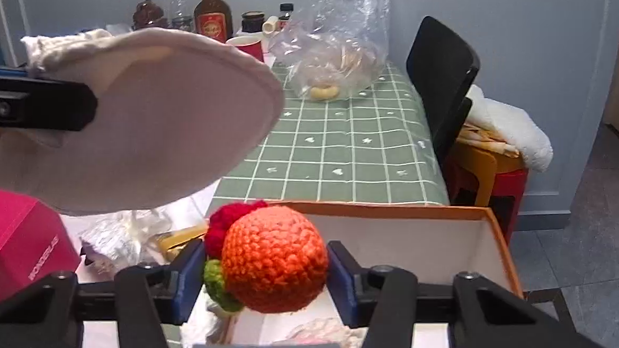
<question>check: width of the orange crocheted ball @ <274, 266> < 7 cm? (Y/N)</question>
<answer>Y</answer>
